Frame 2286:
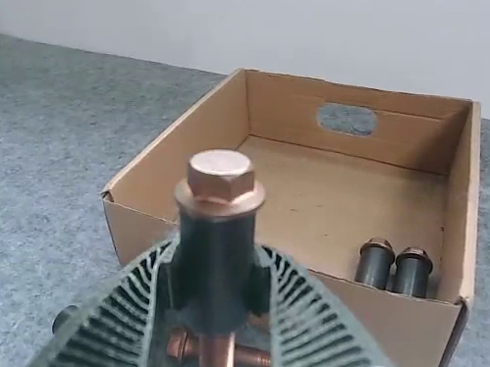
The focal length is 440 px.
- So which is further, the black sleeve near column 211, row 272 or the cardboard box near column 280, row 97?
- the cardboard box
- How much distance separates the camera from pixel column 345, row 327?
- 3.6 inches
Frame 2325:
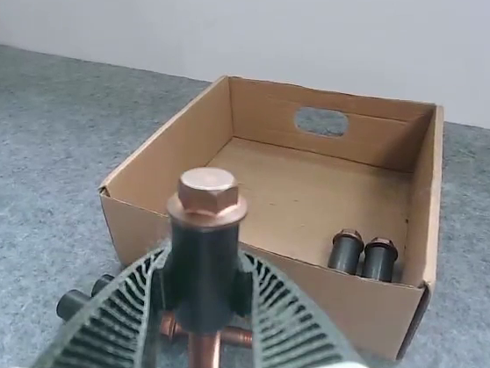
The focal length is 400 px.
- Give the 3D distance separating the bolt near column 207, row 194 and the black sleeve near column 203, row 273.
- 0.9 inches
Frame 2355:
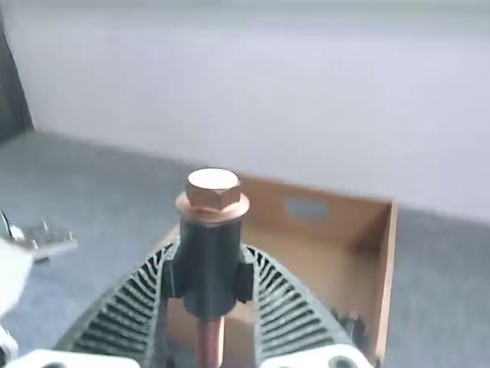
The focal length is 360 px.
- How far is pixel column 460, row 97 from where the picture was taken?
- 15.3 inches
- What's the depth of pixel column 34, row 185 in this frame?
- 21.5 inches
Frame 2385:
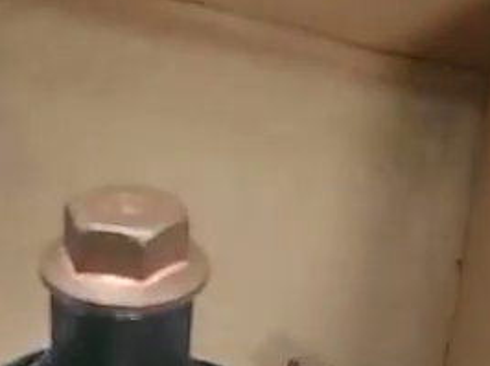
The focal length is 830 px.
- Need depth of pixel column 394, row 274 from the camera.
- 10.0 inches
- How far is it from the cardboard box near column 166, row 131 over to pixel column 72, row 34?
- 1.9 inches
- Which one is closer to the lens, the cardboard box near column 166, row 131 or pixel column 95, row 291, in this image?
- pixel column 95, row 291
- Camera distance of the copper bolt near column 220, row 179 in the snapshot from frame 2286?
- 3.9 inches
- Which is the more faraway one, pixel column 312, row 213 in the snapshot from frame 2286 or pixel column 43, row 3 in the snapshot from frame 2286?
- pixel column 43, row 3 in the snapshot from frame 2286
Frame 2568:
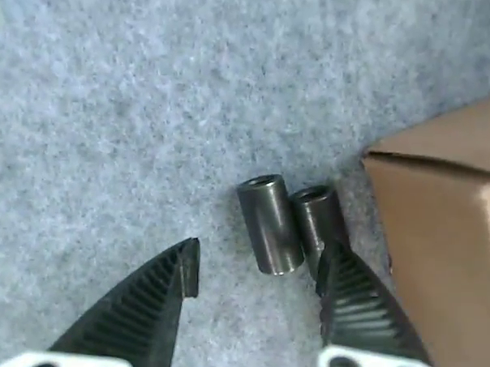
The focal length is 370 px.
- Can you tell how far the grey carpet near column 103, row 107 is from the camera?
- 5.2 inches
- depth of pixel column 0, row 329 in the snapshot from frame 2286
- 9.9 inches
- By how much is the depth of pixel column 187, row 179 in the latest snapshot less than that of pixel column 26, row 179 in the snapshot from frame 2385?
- 4.6 inches
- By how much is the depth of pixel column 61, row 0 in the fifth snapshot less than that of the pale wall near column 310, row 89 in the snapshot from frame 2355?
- 12.9 inches
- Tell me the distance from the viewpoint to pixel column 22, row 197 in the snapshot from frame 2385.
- 10.1 inches
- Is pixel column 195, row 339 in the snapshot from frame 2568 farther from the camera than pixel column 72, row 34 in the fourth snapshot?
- no
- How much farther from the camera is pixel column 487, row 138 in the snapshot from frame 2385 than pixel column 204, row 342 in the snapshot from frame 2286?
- 5.4 inches
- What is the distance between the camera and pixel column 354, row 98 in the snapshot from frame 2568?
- 5.9 inches
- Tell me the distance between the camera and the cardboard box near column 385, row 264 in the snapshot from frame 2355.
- 11.5 inches
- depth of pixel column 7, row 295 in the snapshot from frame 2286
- 10.6 inches
